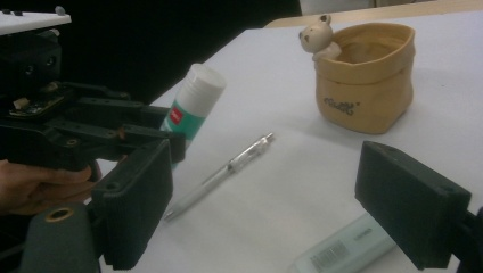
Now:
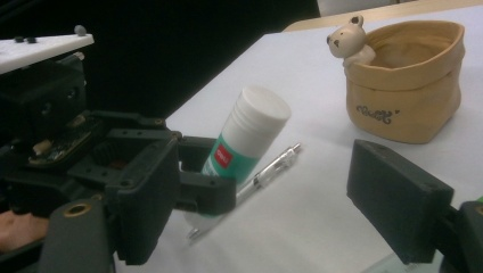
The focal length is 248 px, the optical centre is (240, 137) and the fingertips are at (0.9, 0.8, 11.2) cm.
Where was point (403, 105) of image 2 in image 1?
[363, 97]
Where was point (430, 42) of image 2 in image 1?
[388, 43]
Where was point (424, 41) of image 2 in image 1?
[383, 41]
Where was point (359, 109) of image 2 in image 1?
[326, 101]
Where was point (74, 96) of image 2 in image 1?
[51, 64]
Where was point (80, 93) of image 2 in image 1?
[56, 62]
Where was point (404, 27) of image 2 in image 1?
[368, 28]
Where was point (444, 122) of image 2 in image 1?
[399, 115]
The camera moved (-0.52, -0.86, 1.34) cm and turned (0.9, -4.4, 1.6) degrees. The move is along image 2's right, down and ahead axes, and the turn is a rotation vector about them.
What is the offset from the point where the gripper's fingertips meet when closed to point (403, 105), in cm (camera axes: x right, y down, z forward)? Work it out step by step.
Match in image 1: (363, 97)
Lens distortion: small
With the camera's turn undone = (363, 97) rotated by (-0.9, 4.4, -1.6) degrees = (386, 96)
Disparity in x = 386 - 403 = -17 px
Pixels from centre = 386 - 240 = 146 px
Depth = (focal length * move right - pixels from centre * move ahead) / disparity = (248 * (-0.52) - 146 * 1.34) / (-17) = (-128.96 - 195.64) / (-17) = -324.6 / (-17) = 19.1 cm
Right of the camera: about 12.7 cm
Down from the camera: about -2.5 cm
From the fingertips = (right, down, depth) - fingertips = (12.7, -2.5, 19.1) - (0.9, 0.8, 11.2) = (11.8, -3.3, 7.9) cm
Between the fingers? no
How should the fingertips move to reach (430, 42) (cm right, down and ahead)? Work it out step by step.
Match in image 1: (388, 43)
Lens distortion: small
With the camera's turn undone = (388, 43) rotated by (-0.9, 4.4, -1.6) degrees = (411, 38)
Disparity in x = 411 - 430 = -19 px
Pixels from centre = 411 - 240 = 171 px
Depth = (focal length * move right - pixels from centre * move ahead) / disparity = (248 * (-0.52) - 171 * 1.34) / (-19) = (-128.96 - 229.14) / (-19) = -358.1 / (-19) = 18.8 cm
Right of the camera = (x - centre x) * depth / focal length = (430 - 240) * 18.8 / 248 = 14.4 cm
Down from the camera = (y - centre y) * depth / focal length = (42 - 137) * 18.8 / 248 = -7.2 cm
From the fingertips = (right, down, depth) - fingertips = (14.4, -7.2, 18.8) - (0.9, 0.8, 11.2) = (13.5, -8.0, 7.6) cm
Between the fingers? no
